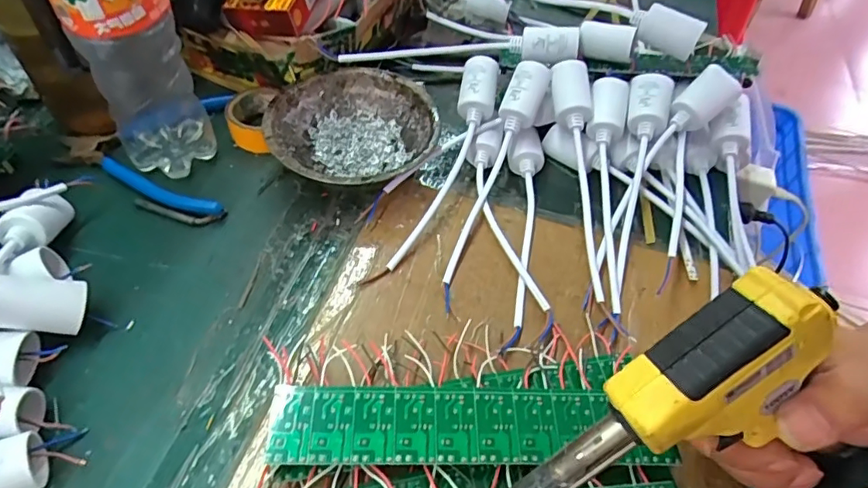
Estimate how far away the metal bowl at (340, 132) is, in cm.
41.2
